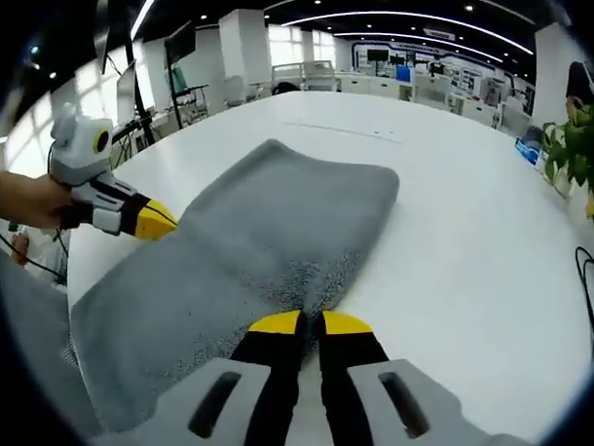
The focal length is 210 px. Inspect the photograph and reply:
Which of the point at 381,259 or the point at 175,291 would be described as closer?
the point at 175,291

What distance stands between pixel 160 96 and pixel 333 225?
496.7cm

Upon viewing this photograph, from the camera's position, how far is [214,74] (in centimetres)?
363.4

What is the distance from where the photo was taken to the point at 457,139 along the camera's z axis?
0.361 m

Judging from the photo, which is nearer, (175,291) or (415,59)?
(175,291)

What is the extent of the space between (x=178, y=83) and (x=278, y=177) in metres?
1.942

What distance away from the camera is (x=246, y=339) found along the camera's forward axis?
0.255 ft

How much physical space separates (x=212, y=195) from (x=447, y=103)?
271.2 cm

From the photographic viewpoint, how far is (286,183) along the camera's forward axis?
0.214 metres

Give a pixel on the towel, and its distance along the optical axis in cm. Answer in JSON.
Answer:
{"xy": [266, 217], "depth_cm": 17.7}

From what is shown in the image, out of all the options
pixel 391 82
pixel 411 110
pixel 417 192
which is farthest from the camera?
pixel 391 82

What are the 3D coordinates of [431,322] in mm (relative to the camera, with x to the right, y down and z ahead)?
(94, 71, 110)

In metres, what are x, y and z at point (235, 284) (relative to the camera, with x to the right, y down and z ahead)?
(-0.043, 0.043, 0.135)

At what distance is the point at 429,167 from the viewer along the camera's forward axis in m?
0.260

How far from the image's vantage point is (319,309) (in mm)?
116

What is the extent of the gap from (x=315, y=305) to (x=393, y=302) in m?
0.060

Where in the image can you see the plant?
[581, 149]

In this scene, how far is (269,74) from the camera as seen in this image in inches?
148.26

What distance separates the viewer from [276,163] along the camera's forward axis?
24.7 centimetres
